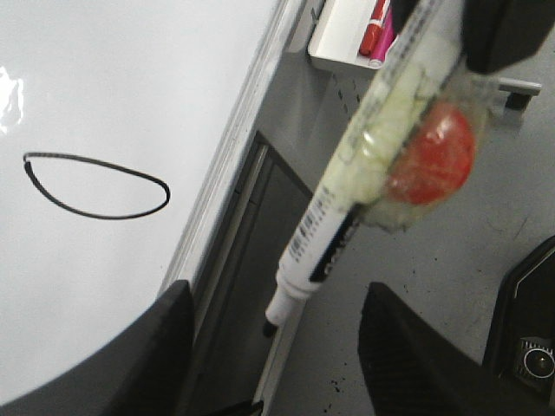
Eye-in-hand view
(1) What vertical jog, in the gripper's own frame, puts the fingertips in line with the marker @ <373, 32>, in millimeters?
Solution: 69 mm up
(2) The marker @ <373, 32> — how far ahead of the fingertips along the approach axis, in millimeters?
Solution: 381 mm
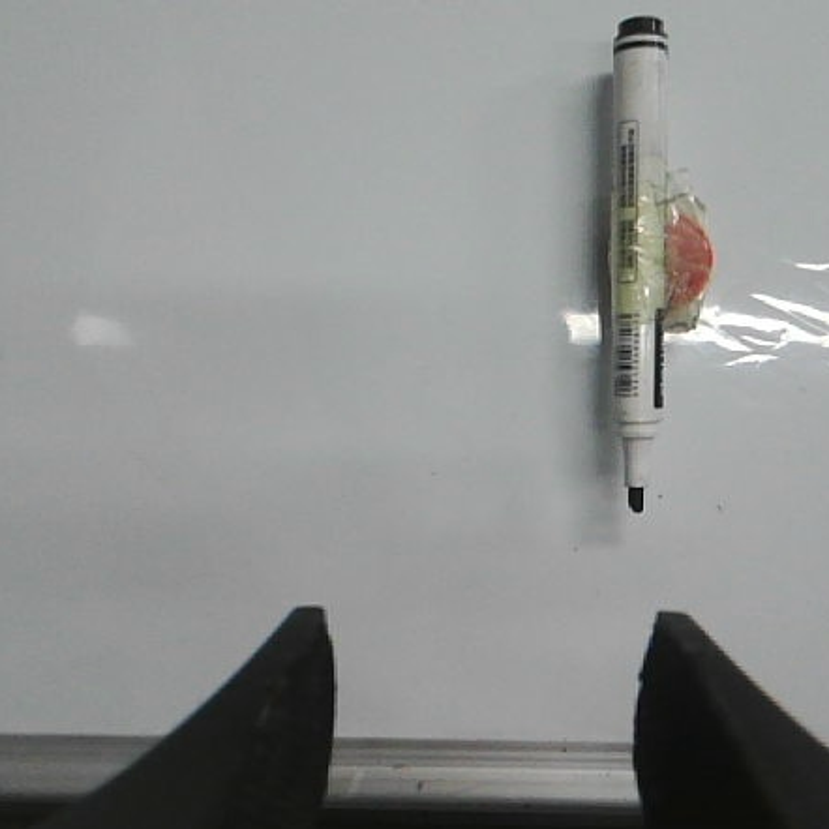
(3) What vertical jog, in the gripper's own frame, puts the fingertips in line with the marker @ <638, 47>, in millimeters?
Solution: 76 mm up
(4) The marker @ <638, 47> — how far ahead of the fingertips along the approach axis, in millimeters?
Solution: 180 mm
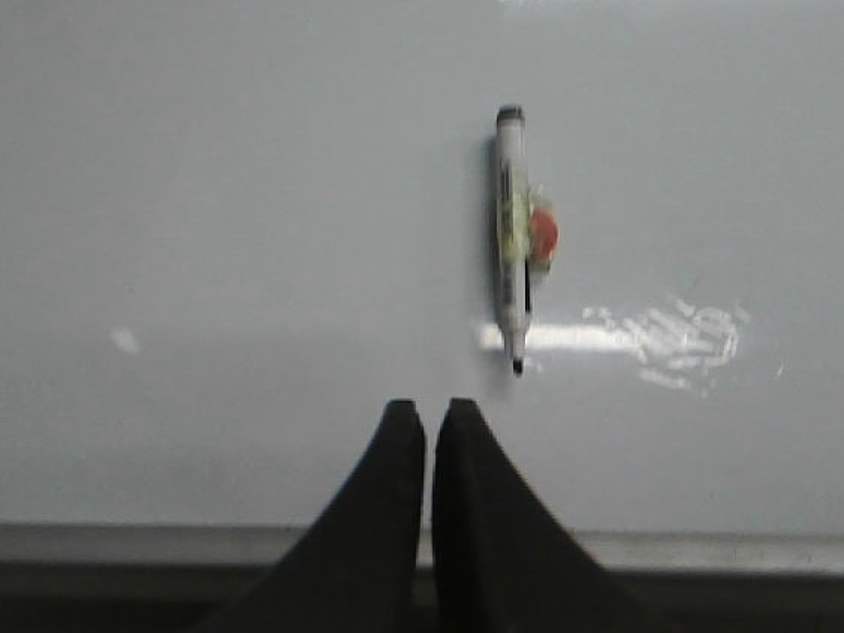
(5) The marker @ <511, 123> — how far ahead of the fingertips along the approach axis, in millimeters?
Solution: 270 mm
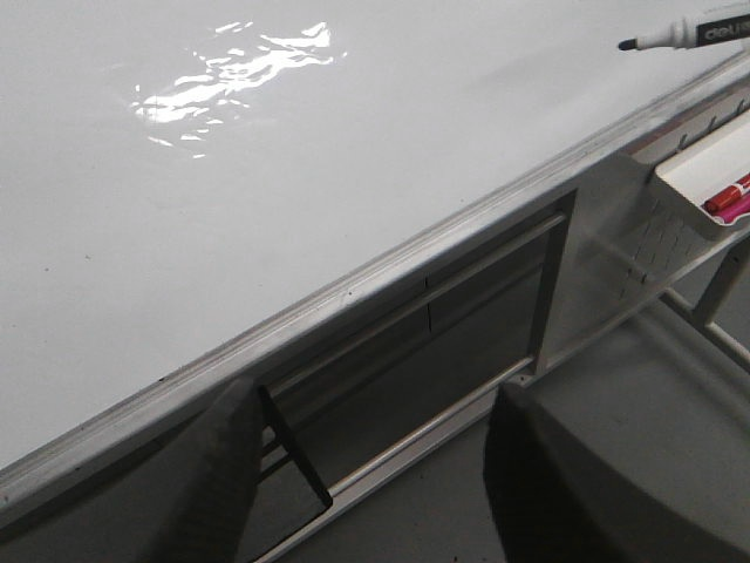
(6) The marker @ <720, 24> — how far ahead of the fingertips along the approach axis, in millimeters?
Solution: 158 mm
